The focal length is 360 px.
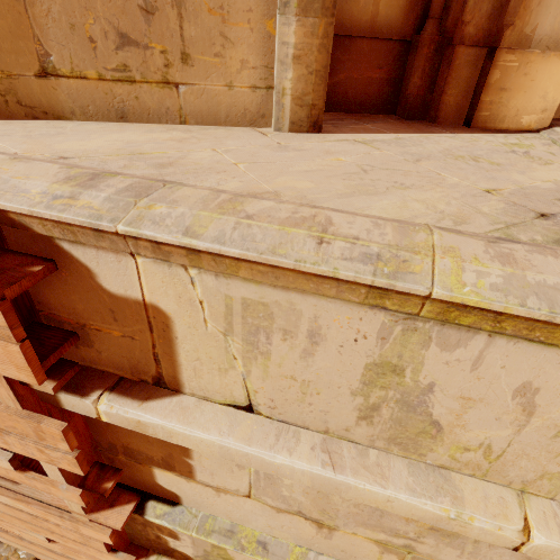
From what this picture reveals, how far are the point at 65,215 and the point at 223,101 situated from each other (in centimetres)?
166

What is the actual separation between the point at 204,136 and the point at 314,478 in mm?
2035

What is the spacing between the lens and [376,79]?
3.30 meters

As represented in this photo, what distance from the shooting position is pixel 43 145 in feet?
6.42

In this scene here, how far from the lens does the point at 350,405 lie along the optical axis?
141 centimetres

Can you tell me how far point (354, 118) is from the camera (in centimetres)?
321

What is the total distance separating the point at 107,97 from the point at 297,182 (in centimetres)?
157

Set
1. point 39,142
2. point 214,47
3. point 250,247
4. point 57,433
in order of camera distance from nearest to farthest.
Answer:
point 250,247 < point 57,433 < point 39,142 < point 214,47

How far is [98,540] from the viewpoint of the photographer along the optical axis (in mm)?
2444

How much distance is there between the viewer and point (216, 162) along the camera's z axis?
1898 millimetres

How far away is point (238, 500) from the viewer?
2137 millimetres

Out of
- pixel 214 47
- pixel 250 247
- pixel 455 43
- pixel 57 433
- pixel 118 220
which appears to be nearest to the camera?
pixel 250 247

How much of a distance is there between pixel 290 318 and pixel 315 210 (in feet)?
1.30

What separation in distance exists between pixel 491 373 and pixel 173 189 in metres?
1.29

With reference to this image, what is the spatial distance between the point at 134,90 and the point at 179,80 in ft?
0.98

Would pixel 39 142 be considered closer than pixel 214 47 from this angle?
Yes

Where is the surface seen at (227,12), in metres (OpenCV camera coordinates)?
(-0.31, -1.59, 2.28)

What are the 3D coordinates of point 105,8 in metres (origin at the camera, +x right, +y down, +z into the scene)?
(-1.00, -1.55, 2.19)

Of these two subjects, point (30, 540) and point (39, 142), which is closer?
point (39, 142)

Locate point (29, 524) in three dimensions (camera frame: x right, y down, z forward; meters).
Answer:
(-1.94, 1.91, 2.70)

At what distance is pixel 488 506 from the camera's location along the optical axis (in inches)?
52.4

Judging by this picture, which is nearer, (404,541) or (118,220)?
(118,220)

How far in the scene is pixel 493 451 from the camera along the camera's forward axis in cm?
132
